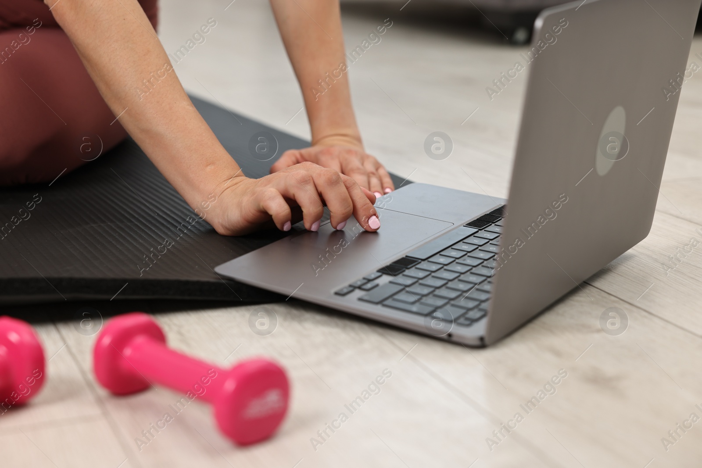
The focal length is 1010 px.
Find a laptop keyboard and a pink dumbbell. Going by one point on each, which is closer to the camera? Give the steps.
Laptop keyboard: pixel (442, 274), depth ≈ 90.2 cm
Pink dumbbell: pixel (177, 371), depth ≈ 73.9 cm
Depths: 73.9 < 90.2
Answer: pink dumbbell
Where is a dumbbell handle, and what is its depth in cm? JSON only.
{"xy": [171, 368], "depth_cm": 74.1}
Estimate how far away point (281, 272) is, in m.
0.917
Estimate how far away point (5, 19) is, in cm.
123.3
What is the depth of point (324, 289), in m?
0.884
